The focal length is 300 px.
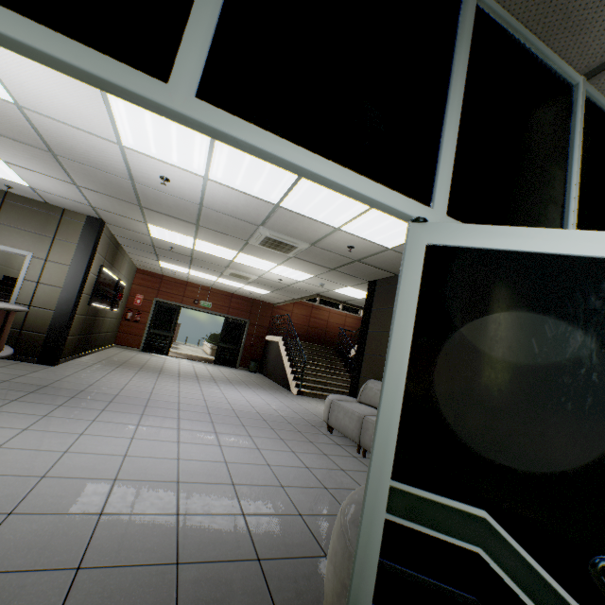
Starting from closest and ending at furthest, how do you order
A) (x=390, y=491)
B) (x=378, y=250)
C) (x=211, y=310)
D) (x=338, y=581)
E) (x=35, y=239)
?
(x=390, y=491)
(x=338, y=581)
(x=378, y=250)
(x=35, y=239)
(x=211, y=310)

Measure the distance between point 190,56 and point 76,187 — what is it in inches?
224

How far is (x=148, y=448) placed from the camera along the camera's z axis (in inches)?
129

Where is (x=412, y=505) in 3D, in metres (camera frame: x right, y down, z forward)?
(0.39, 0.71, 1.06)

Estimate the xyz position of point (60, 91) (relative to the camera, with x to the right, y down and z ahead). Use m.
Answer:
(-2.33, -2.03, 2.90)

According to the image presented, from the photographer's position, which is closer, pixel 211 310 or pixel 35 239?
pixel 35 239

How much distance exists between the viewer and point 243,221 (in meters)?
5.17

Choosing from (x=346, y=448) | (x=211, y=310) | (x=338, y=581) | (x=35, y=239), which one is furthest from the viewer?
(x=211, y=310)

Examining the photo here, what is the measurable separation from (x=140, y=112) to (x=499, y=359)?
3610 millimetres

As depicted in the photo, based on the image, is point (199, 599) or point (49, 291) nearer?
point (199, 599)

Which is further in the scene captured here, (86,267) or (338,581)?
(86,267)

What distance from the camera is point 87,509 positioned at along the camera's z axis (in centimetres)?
209

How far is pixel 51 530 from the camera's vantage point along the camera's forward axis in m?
1.82

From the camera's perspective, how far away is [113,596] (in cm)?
149

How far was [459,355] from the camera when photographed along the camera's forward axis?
113cm

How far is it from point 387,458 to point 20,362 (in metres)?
7.67

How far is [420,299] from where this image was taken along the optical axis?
1.21 metres

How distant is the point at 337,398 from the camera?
5.86 metres

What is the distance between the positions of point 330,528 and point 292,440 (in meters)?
2.25

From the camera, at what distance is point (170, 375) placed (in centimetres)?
812

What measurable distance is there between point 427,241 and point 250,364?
12935 millimetres

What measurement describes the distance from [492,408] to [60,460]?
11.0ft

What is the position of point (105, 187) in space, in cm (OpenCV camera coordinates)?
(-324, -189, 497)
